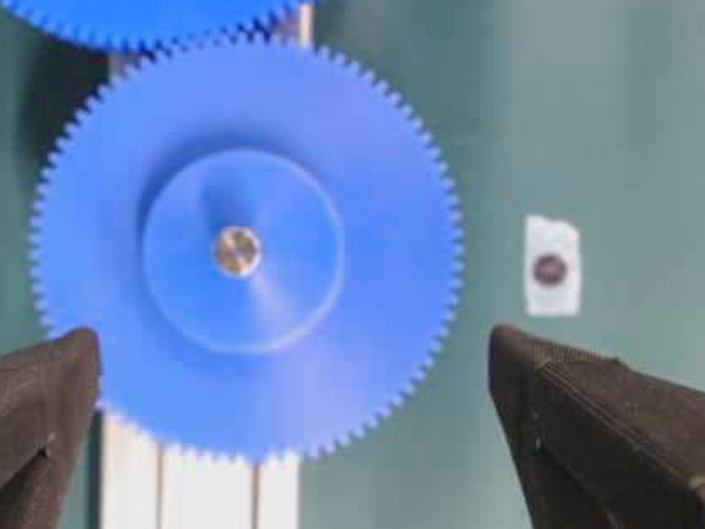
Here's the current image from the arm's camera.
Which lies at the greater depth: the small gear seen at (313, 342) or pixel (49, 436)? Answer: The small gear seen at (313, 342).
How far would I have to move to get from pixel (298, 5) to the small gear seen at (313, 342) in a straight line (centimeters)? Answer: Roughly 10.1 cm.
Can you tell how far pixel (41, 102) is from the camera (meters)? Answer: Roughly 0.352 m.
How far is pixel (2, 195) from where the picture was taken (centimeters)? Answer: Roughly 35.2 cm.
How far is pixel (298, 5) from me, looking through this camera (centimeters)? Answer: Roughly 32.2 cm.
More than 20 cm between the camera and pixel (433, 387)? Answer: Yes.
